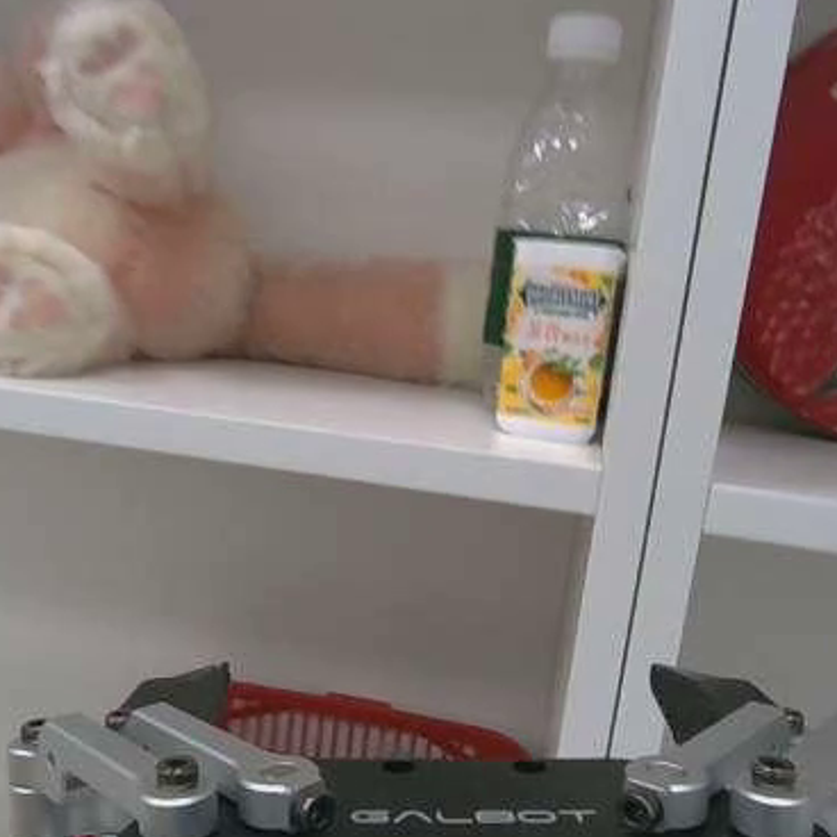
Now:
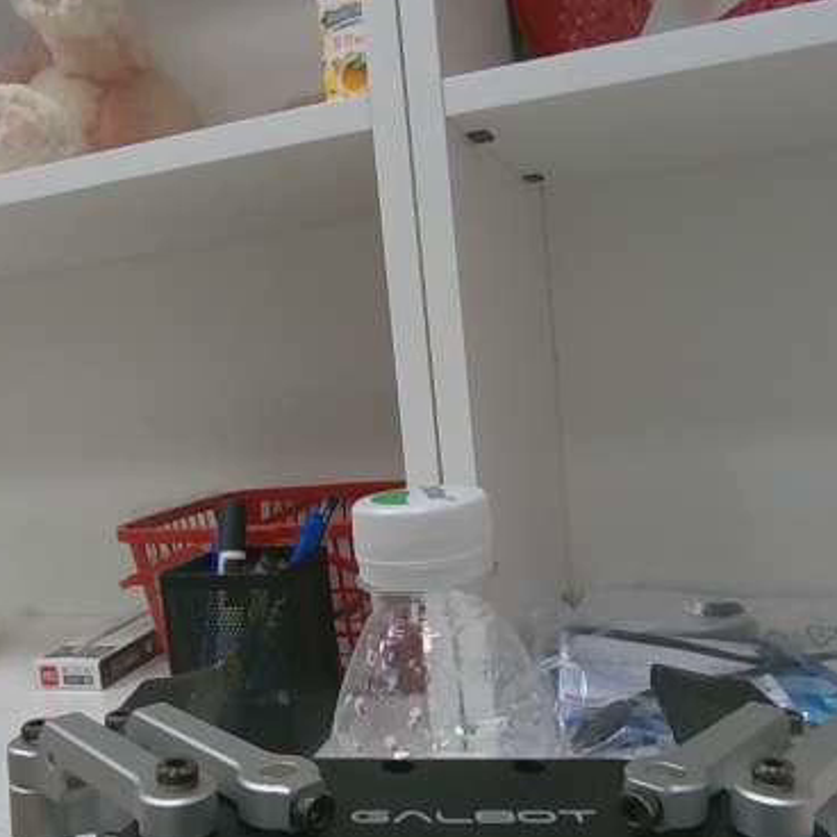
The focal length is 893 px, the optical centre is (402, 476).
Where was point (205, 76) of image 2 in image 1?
[256, 172]
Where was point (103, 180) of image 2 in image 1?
[173, 450]
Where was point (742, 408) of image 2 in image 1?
[816, 724]
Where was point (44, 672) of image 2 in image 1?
out of view
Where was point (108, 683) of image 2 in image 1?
out of view
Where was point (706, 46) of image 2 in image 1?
out of view
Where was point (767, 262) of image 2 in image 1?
out of view
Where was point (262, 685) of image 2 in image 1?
out of view
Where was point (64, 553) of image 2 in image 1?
out of view
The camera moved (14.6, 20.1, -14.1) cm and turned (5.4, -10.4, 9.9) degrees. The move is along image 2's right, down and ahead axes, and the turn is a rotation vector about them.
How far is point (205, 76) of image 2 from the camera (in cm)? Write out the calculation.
Same point in image 1: (256, 172)
Lens distortion: small
With the camera's turn undone = (256, 172) rotated by (-5.4, 10.4, -9.9) degrees = (380, 282)
Shift in y = 282 - 76 = 206 px
Pixels from centre = 282 - 476 = -194 px
Depth = (focal length × move down - pixels from centre × move ahead) / shift = (893 × 20.1 - (-194) × (-14.1)) / 206 = (17949.3 - 2735.4) / 206 = 15213.9 / 206 = 73.9 cm
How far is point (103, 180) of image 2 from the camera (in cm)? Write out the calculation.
Same point in image 1: (173, 450)
Lens distortion: small
With the camera's turn undone = (173, 450) rotated by (-5.4, 10.4, -9.9) degrees = (345, 559)
Shift in y = 559 - 180 = 379 px
Pixels from centre = 559 - 476 = 83 px
Depth = (focal length × move down - pixels from centre × move ahead) / shift = (893 × 20.1 - 83 × (-14.1)) / 379 = (17949.3 - (-1170.3)) / 379 = 19119.6 / 379 = 50.4 cm
